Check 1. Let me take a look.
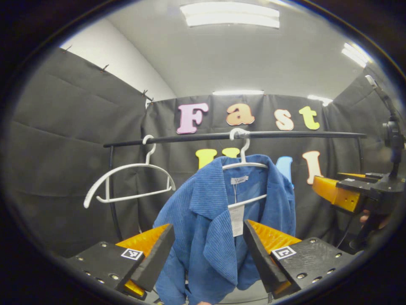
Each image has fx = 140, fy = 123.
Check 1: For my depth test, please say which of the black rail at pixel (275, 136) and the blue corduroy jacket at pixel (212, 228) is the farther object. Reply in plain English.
That would be the black rail.
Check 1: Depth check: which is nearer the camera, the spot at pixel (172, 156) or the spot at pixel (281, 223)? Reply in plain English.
Going with the spot at pixel (281, 223).
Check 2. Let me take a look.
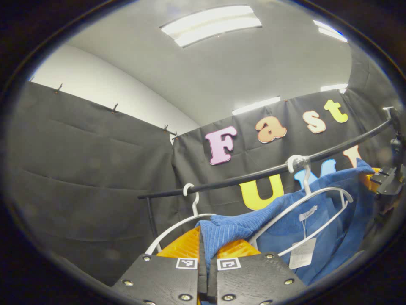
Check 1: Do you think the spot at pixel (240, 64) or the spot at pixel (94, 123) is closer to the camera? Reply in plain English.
That would be the spot at pixel (94, 123).
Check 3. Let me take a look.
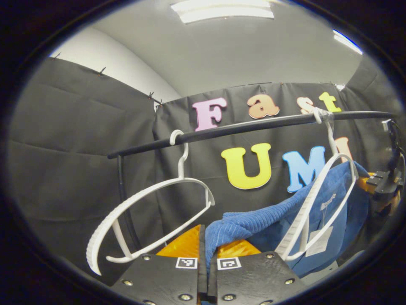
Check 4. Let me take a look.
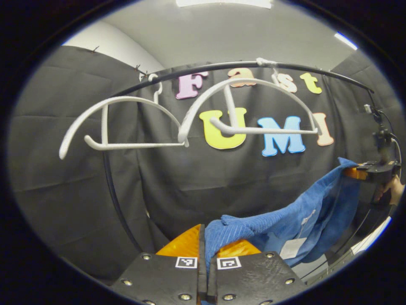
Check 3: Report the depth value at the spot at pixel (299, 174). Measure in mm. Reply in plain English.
713mm from the camera.
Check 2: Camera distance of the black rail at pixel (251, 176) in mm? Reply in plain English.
263mm, roughly.
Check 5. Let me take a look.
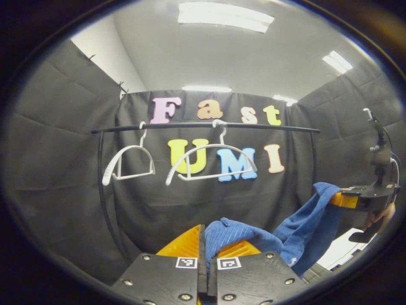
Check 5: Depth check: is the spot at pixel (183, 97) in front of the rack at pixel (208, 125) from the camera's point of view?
no
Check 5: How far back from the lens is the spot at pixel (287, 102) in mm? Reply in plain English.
Depth: 1188mm.
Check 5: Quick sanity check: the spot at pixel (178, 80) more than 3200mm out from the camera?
no
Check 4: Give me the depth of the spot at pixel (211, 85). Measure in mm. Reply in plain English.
That's 940mm.
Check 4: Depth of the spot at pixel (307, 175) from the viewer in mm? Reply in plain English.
737mm or so.
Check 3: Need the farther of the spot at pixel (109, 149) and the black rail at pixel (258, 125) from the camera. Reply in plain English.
the spot at pixel (109, 149)
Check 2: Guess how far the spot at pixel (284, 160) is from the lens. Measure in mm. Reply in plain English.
I'd say 835mm.
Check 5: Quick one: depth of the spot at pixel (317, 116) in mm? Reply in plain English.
It's 1016mm away.
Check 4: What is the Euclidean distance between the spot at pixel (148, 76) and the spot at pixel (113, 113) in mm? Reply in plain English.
About 606mm.
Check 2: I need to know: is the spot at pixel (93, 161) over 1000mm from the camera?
no
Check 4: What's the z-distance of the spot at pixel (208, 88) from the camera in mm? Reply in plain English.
About 941mm.
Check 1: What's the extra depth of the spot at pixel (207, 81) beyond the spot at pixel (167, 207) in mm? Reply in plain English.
It's 2079mm farther away.
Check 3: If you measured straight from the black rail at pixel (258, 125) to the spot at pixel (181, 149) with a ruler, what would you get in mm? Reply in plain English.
Close to 799mm.
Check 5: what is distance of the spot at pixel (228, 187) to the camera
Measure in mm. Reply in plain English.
1010mm from the camera.
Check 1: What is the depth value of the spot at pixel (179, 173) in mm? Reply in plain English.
Around 1024mm.
